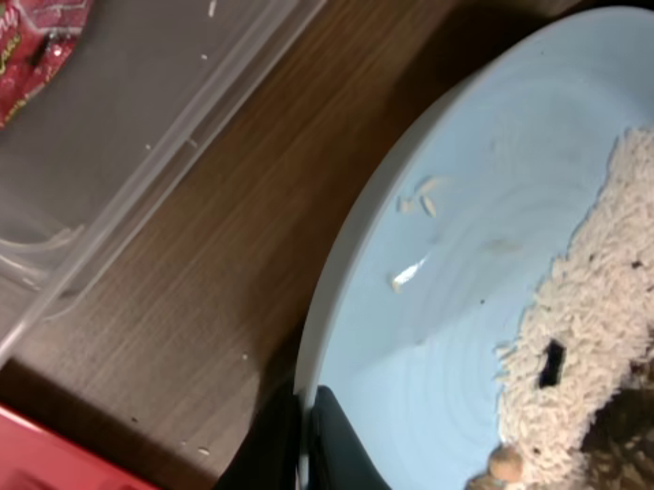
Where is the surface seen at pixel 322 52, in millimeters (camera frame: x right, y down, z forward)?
(-2, -89, 204)

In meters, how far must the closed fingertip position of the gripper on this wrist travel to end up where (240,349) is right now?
0.151

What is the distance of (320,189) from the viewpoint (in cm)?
22.2

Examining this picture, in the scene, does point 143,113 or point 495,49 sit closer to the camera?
point 143,113

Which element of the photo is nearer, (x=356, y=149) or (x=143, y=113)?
(x=143, y=113)

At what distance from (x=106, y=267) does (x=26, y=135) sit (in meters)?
0.069

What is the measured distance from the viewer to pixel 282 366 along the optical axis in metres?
0.246

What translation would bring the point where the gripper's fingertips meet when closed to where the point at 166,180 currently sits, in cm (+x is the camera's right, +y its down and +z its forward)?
(-7.0, -6.5, 11.0)

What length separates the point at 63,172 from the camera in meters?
0.193

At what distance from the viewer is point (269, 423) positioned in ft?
0.239

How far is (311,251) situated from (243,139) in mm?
66

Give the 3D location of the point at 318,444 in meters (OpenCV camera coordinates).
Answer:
(-0.001, 0.031, 0.068)

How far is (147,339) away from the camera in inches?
8.92

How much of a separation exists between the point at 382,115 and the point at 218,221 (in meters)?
0.096

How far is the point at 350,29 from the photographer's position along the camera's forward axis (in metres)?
0.203

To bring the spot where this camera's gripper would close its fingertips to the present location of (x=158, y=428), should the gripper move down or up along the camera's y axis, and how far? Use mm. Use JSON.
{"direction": "down", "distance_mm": 69}

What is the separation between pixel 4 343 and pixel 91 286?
5.4 centimetres

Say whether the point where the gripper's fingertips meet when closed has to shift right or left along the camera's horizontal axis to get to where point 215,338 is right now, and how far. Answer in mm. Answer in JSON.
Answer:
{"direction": "left", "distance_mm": 54}

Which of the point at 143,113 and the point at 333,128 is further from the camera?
the point at 333,128

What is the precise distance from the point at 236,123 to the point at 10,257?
0.407ft

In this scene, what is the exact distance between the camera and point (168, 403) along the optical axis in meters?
0.239

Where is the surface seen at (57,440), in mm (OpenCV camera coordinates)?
(-145, 105, 228)

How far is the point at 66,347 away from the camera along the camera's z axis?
8.65 inches

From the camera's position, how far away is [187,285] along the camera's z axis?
0.222 metres

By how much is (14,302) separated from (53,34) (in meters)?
0.126
